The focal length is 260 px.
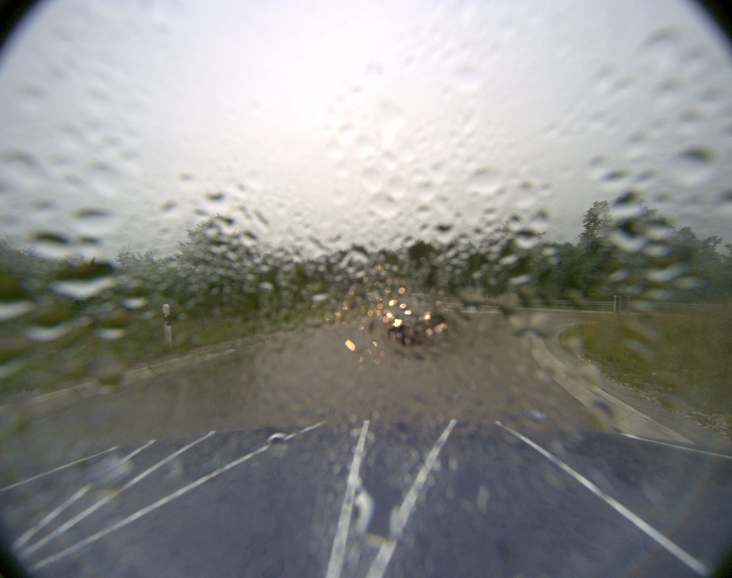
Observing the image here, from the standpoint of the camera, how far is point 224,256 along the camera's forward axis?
41.8 ft

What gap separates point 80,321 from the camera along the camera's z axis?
8.14m

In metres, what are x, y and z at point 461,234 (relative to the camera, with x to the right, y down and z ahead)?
(17.66, -10.74, 48.41)

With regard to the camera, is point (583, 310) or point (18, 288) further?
point (583, 310)

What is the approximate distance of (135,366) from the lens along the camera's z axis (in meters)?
5.16

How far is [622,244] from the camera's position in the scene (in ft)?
81.8

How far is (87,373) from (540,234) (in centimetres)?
4510

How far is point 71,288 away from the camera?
27.9ft

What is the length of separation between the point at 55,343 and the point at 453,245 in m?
46.6

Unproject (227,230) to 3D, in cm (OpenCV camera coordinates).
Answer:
(-730, -321, 1344)

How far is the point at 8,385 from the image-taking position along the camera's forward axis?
4.01m

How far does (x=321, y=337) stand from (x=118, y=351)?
17.7 ft

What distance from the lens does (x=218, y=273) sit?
507 inches

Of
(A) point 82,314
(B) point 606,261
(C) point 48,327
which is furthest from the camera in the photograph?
(B) point 606,261

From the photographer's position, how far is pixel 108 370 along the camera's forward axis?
15.5ft

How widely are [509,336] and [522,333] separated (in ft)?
4.89

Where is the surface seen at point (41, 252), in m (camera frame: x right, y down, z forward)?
(-13.32, -1.60, 10.49)

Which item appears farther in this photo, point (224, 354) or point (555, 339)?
point (555, 339)

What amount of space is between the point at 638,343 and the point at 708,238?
113 m

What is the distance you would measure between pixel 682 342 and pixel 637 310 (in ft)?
66.8

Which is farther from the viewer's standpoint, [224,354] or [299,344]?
[299,344]

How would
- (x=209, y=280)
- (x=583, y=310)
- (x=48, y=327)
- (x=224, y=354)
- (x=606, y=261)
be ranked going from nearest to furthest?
(x=224, y=354) → (x=48, y=327) → (x=209, y=280) → (x=583, y=310) → (x=606, y=261)

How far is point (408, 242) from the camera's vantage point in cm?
5280
